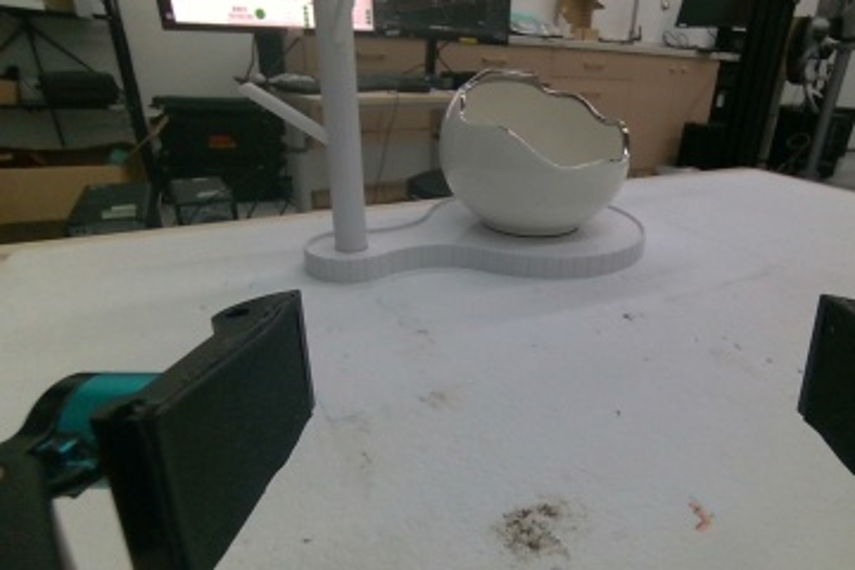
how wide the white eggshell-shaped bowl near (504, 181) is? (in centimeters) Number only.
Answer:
12.5
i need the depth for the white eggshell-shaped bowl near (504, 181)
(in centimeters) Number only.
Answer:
32.6
